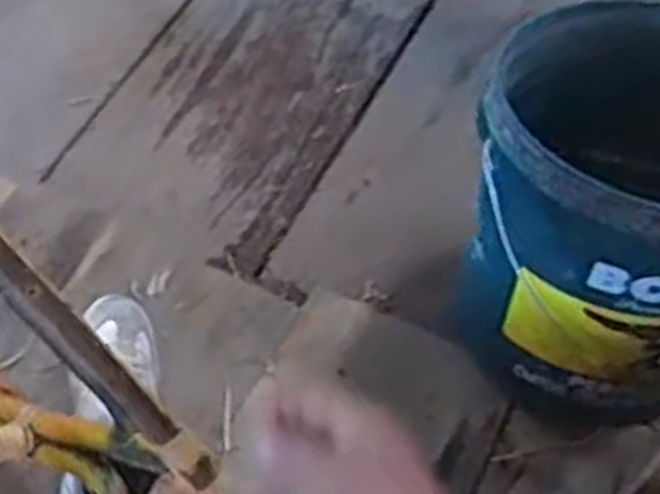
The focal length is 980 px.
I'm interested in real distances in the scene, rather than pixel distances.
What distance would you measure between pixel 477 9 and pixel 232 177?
0.476m

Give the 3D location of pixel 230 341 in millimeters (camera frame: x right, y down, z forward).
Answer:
(-116, 107, 1097)

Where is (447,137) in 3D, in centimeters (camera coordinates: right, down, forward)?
(14.2, -14.2, 133.8)

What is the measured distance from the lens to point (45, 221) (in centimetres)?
116.1

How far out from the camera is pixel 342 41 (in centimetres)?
142.8

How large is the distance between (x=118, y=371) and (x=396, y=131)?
72.9cm

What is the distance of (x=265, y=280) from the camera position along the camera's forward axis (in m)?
1.207

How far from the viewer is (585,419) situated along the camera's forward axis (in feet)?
3.537

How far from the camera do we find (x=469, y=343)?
3.697 ft

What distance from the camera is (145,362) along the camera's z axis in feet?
3.314

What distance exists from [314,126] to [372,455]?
0.888m

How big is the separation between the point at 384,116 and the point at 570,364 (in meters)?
0.480

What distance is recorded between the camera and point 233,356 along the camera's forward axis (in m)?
1.092

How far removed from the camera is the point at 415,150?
131.5 cm

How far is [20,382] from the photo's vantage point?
1.049 m

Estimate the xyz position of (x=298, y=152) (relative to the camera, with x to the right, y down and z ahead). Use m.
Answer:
(-0.048, -0.121, 1.281)
